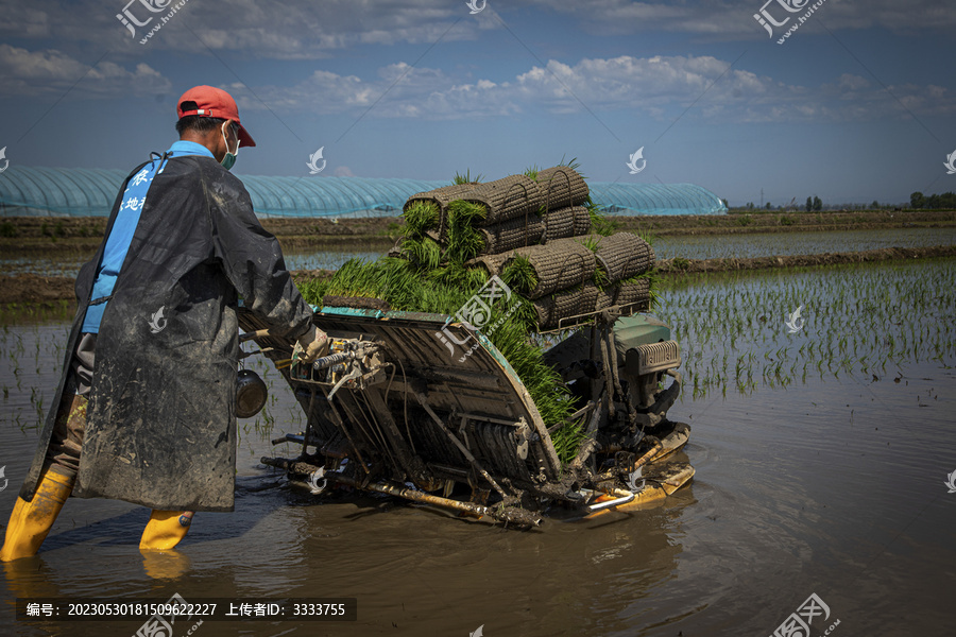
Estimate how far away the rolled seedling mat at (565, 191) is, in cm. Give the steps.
Edges: (539, 200), (588, 190)
Actual size ≈ 31.5 cm
Apparent size = √((588 - 539)² + (200 - 190)²) = 50 px
Focal length ≈ 760 px
Depth = focal length · actual size / apparent size = 760 · 31.5 / 50 = 478.8 cm
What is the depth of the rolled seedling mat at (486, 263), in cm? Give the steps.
Edges: (464, 264), (513, 255)
Actual size ≈ 28.5 cm
Apparent size = √((513 - 464)² + (264 - 255)²) = 50 px
Depth = focal length · actual size / apparent size = 760 · 28.5 / 50 = 433.2 cm
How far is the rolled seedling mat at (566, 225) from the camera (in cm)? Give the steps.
Edges: (544, 225), (590, 218)
Actual size ≈ 29.6 cm
Apparent size = √((590 - 544)² + (225 - 218)²) = 47 px
Depth = focal length · actual size / apparent size = 760 · 29.6 / 47 = 478.6 cm
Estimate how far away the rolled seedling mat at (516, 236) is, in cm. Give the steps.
Edges: (485, 240), (543, 226)
Actual size ≈ 35.9 cm
Apparent size = √((543 - 485)² + (240 - 226)²) = 60 px
Depth = focal length · actual size / apparent size = 760 · 35.9 / 60 = 454.7 cm
